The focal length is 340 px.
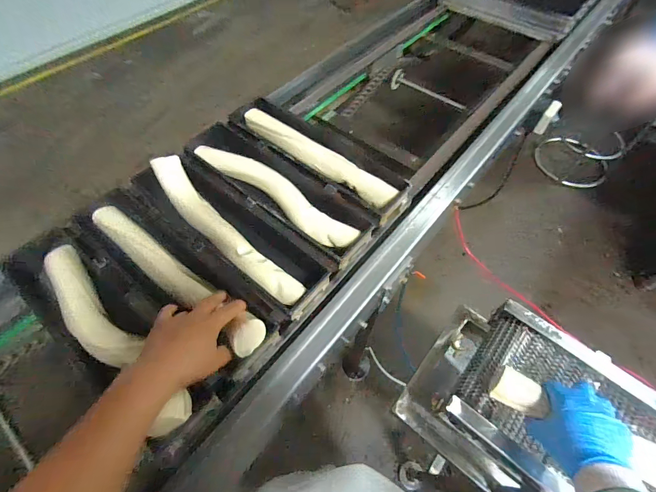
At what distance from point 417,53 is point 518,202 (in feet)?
3.221

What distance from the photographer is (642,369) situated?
55.25 inches

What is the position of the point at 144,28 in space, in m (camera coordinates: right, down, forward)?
(-1.215, -1.446, 2.259)

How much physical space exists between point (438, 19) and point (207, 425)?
1234 mm

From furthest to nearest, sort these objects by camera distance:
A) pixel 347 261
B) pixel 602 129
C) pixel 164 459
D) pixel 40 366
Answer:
pixel 602 129, pixel 40 366, pixel 347 261, pixel 164 459

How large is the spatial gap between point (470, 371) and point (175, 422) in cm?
43.1

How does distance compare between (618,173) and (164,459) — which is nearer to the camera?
(164,459)

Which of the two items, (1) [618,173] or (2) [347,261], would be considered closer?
(2) [347,261]

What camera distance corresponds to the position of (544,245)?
5.281ft

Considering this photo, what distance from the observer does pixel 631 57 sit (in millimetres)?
1686

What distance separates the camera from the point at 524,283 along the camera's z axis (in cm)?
160.4

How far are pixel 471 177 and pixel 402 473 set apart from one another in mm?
982

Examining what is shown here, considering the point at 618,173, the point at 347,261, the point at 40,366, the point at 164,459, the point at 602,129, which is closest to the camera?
the point at 164,459

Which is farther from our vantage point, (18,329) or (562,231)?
(562,231)

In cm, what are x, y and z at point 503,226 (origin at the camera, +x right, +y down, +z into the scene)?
(86.6, -9.6, 168.1)

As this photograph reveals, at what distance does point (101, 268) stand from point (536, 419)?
2.155 ft

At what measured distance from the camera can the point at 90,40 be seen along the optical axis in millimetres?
2155

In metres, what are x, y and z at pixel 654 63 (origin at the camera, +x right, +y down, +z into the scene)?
(1.508, -0.845, 1.575)

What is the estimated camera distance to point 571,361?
540 millimetres

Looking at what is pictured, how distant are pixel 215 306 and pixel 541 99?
0.956 m

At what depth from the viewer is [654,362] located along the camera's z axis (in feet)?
4.517

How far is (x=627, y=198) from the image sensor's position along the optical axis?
1574 millimetres

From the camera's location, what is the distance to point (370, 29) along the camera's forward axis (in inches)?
38.34
